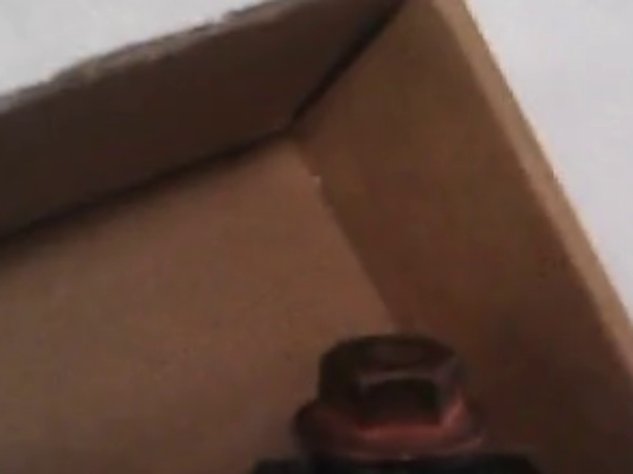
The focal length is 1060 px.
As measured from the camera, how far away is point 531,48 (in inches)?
7.96

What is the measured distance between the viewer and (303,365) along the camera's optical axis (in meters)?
0.17

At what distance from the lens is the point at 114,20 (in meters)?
0.17

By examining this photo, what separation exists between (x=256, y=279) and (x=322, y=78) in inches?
1.34

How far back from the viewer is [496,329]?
5.88 inches

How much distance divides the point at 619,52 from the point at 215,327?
10.2cm

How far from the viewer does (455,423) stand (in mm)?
105

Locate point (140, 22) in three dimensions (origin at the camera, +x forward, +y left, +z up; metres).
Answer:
(0.175, 0.029, 0.035)

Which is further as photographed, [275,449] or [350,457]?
[275,449]

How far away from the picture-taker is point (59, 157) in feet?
0.45

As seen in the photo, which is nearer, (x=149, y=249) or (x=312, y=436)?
(x=312, y=436)

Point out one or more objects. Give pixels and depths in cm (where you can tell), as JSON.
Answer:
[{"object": "sleeved bolt", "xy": [385, 393], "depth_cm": 10.4}, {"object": "cardboard box", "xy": [552, 264]}]

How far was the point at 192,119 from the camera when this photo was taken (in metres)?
0.15

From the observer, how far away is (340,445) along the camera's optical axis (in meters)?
0.10

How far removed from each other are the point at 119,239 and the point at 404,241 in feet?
0.14

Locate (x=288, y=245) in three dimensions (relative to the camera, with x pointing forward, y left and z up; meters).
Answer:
(0.173, 0.005, -0.001)

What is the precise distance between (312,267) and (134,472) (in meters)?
0.04
